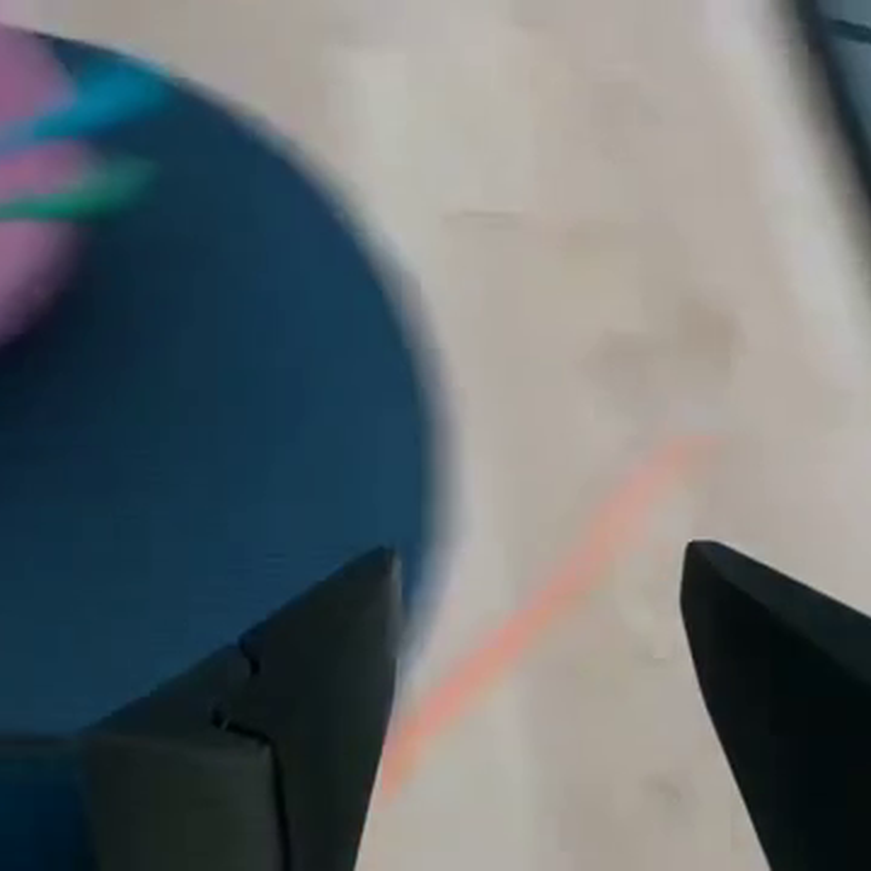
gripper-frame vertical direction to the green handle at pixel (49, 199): up
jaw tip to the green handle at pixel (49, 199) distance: 21 centimeters
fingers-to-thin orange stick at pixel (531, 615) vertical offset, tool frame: 12 centimeters down
